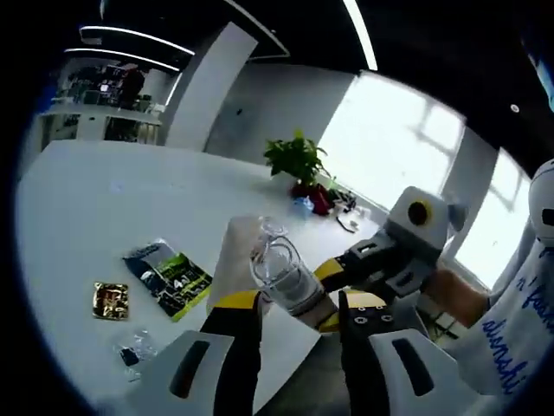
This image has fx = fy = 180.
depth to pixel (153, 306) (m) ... 0.2
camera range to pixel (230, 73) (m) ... 2.1
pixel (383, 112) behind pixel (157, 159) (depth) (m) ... 1.5
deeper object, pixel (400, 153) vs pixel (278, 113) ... pixel (278, 113)
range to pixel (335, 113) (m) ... 2.3
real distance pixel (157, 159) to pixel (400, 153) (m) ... 2.5
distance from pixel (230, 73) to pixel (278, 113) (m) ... 1.0
